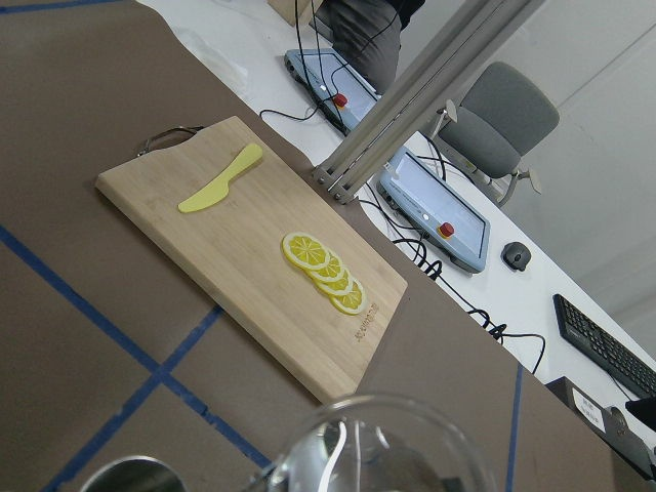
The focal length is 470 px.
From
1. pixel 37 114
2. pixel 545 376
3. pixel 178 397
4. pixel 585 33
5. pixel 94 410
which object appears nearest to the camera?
pixel 94 410

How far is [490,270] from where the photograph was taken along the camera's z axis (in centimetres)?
109.7

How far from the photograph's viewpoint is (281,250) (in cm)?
53.8

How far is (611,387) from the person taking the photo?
1.119m

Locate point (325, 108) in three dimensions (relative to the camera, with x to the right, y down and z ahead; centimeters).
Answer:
(-0.8, -29.7, 103.3)

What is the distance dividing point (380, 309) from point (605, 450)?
472 mm

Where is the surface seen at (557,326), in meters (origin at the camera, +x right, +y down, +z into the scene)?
(0.546, 0.197, 1.136)

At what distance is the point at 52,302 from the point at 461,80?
0.471 metres

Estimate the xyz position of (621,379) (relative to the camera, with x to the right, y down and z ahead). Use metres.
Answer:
(0.720, 0.334, 1.164)

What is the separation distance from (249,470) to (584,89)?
7.806 feet

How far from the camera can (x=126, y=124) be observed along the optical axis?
0.531m

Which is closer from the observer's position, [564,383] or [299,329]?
[299,329]

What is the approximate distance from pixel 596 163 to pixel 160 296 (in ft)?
8.042

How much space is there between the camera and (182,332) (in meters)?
0.427

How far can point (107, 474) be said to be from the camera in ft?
0.592

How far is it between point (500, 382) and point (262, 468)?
0.411m

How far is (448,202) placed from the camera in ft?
3.616

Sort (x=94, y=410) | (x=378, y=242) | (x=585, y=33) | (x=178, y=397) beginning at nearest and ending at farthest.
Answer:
(x=94, y=410), (x=178, y=397), (x=378, y=242), (x=585, y=33)

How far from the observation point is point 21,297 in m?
0.362

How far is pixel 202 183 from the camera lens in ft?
1.715

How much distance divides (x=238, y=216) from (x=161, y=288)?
126 millimetres

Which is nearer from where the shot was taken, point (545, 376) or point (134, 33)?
point (134, 33)

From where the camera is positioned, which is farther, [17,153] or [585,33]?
[585,33]
